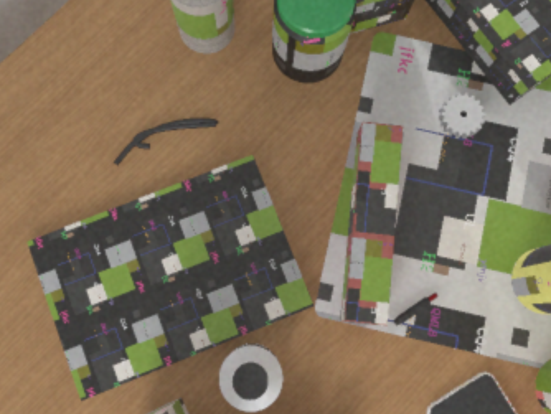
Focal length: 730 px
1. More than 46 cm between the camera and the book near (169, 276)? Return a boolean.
true
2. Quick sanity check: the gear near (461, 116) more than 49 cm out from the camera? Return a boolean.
true
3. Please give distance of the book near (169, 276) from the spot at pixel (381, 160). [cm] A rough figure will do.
24
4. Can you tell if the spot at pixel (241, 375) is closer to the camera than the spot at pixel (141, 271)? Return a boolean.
true
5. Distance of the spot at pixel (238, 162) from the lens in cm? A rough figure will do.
74
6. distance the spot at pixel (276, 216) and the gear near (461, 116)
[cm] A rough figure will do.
22
